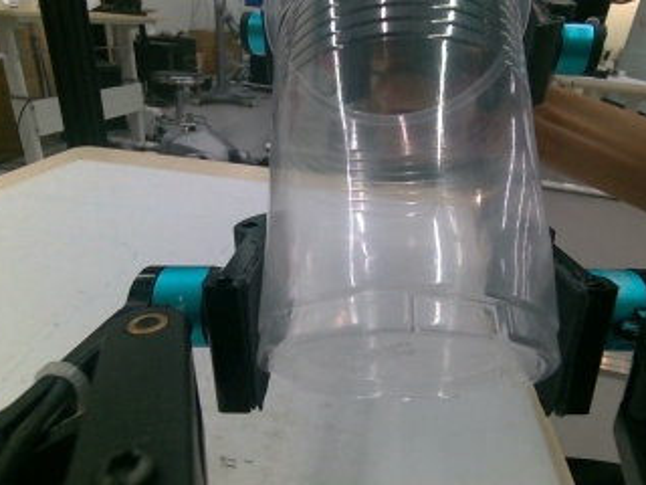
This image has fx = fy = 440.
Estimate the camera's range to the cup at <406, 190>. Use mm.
77 millimeters
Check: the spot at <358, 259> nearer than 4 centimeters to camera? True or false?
False
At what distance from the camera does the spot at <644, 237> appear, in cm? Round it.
223 centimeters
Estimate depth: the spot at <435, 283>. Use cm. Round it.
7 centimeters
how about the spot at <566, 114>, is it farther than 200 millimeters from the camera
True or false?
True
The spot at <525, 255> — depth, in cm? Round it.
8 centimeters
